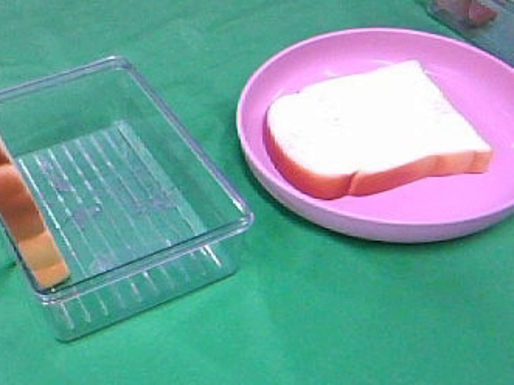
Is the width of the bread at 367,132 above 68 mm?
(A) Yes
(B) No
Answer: A
